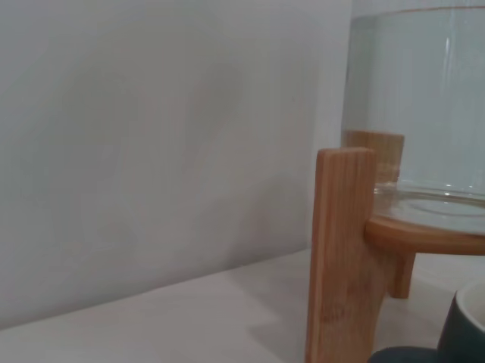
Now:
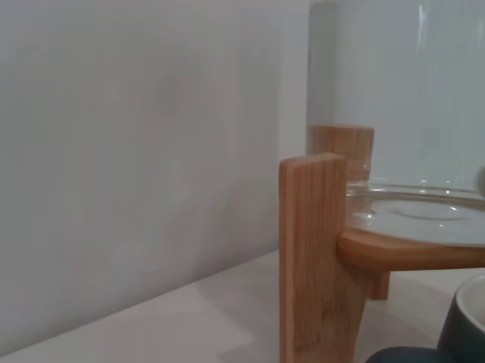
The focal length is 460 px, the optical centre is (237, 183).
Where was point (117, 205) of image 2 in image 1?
[164, 192]
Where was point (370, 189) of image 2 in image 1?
[398, 189]
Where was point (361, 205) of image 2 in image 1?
[388, 201]
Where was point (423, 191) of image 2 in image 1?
[447, 193]
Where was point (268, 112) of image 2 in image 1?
[304, 120]
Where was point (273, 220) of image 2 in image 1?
[301, 222]
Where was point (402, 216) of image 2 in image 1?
[426, 211]
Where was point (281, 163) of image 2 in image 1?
[319, 152]
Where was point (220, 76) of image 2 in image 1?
[263, 83]
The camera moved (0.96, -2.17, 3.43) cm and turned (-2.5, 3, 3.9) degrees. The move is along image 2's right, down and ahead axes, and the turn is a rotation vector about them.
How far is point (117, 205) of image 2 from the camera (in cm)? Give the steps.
Same point in image 1: (164, 192)
Lens distortion: small
Without the rotation = (164, 192) rotated by (2.5, -3, -3.9) degrees = (139, 178)
Shift in y = 178 − 205 = -27 px
Pixels from centre = 178 − 183 = -5 px
Depth = (focal length × move down − pixels from centre × move ahead) / shift = (460 × (-2.17) − (-5) × 3.43) / (-27) = (-998.2 − (-17.15)) / (-27) = -981.05 / (-27) = 36.3 cm
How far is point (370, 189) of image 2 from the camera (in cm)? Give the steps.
Same point in image 1: (398, 189)
Lens distortion: small
Without the rotation = (398, 189) rotated by (2.5, -3, -3.9) degrees = (371, 159)
Shift in y = 159 − 189 = -30 px
Pixels from centre = 159 − 183 = -24 px
Depth = (focal length × move down − pixels from centre × move ahead) / shift = (460 × (-2.17) − (-24) × 3.43) / (-30) = (-998.2 − (-82.32)) / (-30) = -915.88 / (-30) = 30.5 cm
